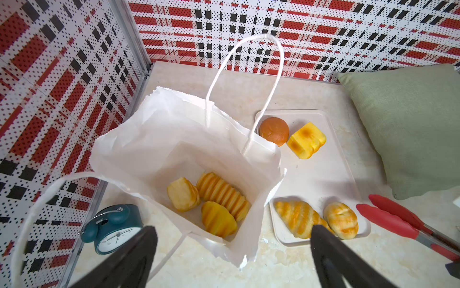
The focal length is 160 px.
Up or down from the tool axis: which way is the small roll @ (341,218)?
down
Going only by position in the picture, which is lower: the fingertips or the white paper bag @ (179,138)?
the fingertips
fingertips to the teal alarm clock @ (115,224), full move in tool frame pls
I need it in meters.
left 0.226 meters, down 0.186 meters, forward 0.149 meters
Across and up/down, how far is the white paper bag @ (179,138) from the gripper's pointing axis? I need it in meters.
left 0.113 meters, down 0.062 meters
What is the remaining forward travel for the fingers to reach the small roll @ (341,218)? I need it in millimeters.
about 208 millimeters
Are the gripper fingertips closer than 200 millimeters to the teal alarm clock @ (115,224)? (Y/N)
N
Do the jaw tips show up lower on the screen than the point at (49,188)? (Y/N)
Y
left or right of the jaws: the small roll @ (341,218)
right
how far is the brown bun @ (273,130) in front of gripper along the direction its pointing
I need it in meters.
about 0.385 meters
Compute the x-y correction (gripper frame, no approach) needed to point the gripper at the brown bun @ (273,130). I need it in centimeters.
right 12.5 centimeters, down 10.1 centimeters
